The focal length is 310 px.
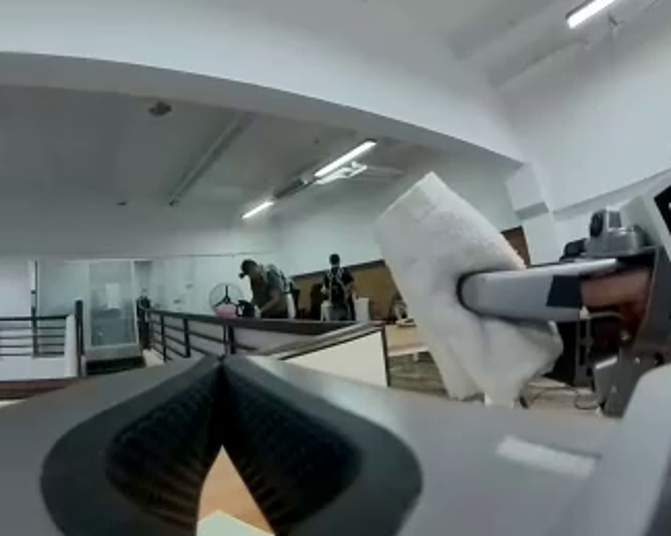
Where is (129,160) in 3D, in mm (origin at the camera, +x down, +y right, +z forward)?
(-1451, -2784, 3468)

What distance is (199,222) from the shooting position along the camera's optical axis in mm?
5640

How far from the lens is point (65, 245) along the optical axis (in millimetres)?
3921

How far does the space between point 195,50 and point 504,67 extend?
4.57 meters

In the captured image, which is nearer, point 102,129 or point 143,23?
point 143,23

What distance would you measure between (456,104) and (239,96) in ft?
7.54

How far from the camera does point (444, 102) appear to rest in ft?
8.44

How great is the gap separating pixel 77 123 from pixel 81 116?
0.14 metres

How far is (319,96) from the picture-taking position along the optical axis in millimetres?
1516

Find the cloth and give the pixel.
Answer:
(448, 280)

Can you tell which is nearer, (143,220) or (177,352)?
(177,352)

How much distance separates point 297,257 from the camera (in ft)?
20.37

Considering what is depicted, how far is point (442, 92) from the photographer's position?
2.60m

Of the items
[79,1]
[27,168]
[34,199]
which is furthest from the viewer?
[34,199]

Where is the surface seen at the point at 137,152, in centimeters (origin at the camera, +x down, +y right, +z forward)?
(-150.5, -255.1, 333.8)

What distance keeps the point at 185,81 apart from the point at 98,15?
0.48 m

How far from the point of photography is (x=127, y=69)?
85.1 cm

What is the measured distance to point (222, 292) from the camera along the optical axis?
5850mm
